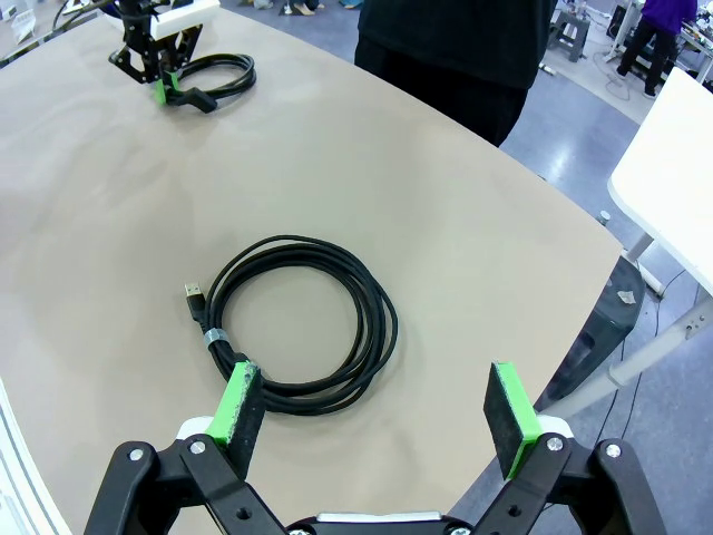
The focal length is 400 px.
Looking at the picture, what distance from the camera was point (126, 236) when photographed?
0.355 metres

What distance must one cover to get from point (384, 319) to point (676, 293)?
1892mm

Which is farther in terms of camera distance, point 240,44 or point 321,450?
point 240,44

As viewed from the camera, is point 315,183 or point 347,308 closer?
point 347,308

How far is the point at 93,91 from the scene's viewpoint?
1.651ft

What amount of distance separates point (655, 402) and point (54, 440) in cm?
170.2

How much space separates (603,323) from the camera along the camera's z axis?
0.909 m

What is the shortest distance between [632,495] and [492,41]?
0.671m

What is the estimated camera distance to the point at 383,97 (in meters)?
0.514

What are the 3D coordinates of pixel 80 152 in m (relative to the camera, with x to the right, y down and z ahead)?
(-0.362, -0.166, 0.421)

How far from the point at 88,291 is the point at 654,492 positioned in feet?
5.364

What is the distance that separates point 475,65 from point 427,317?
0.491 m

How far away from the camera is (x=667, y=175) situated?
52.7 cm

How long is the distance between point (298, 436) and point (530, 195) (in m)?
0.361

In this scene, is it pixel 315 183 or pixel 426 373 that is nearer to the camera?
pixel 426 373

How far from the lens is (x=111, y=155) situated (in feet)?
1.373

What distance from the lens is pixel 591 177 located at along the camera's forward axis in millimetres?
1863

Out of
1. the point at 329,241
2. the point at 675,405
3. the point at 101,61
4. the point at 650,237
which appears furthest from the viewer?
the point at 650,237

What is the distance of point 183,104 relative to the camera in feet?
1.497

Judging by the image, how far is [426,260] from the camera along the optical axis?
37.0 cm

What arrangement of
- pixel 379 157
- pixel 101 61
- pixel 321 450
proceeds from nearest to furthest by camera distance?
pixel 321 450 → pixel 379 157 → pixel 101 61

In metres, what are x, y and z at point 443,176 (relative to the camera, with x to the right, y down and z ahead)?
(0.097, -0.115, 0.434)

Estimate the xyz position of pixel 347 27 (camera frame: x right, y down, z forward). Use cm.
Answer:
(-8.1, -192.9, 267.2)
